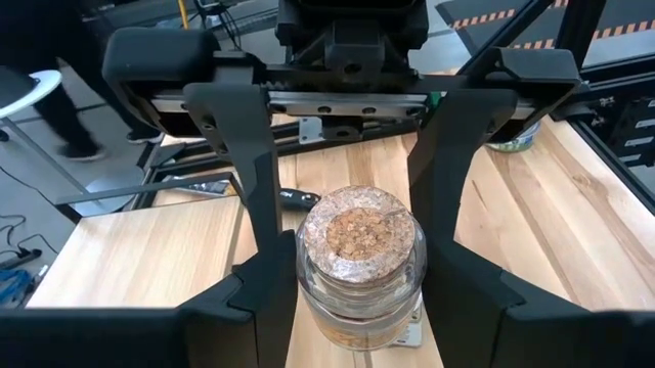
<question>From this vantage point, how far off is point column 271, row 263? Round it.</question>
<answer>roughly 8 cm</answer>
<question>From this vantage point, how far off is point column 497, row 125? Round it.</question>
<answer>roughly 14 cm</answer>
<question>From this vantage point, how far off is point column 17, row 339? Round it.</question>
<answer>roughly 3 cm</answer>
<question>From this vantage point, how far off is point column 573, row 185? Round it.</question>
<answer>roughly 46 cm</answer>
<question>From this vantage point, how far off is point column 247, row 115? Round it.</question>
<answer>roughly 12 cm</answer>
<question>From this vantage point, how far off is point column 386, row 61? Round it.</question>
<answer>roughly 14 cm</answer>
